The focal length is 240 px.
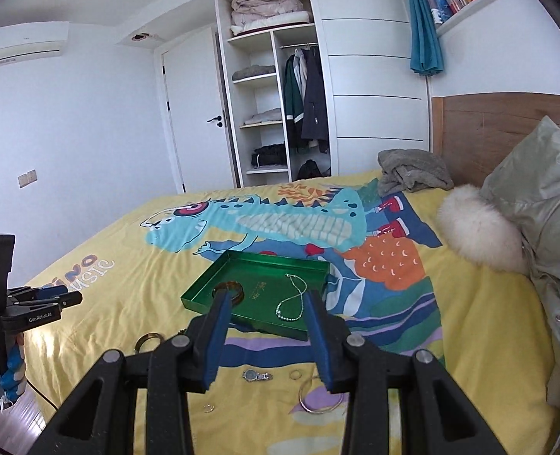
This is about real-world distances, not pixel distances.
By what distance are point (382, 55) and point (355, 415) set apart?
179.4cm

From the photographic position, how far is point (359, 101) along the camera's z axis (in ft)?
4.55

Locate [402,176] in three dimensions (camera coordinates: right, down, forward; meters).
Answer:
(0.465, -0.193, 0.801)

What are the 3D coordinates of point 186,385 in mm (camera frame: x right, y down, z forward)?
(-30, 52, 62)

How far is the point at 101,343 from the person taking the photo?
39.2 cm

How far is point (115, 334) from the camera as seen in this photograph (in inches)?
16.63

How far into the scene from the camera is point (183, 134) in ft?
7.68

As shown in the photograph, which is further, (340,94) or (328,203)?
(340,94)

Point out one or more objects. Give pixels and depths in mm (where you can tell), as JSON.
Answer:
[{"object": "silver hoop bangle", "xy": [319, 398]}, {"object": "small ring", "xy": [294, 374]}, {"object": "thin brown bangle", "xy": [149, 339]}, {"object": "green tray", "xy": [233, 264], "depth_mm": 663}, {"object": "amber bangle", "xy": [237, 287]}, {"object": "fluffy white cushion", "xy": [478, 230]}]

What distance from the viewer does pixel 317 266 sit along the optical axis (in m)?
0.59

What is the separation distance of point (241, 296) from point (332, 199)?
2.185ft

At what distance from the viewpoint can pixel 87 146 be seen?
145.9cm

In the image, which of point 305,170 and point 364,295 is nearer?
point 364,295

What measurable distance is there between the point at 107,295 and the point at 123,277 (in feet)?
0.30

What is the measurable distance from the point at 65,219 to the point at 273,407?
6.558 feet

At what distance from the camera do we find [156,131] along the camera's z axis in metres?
2.29

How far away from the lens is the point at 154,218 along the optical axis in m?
1.10

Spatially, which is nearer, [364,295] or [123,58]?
[364,295]
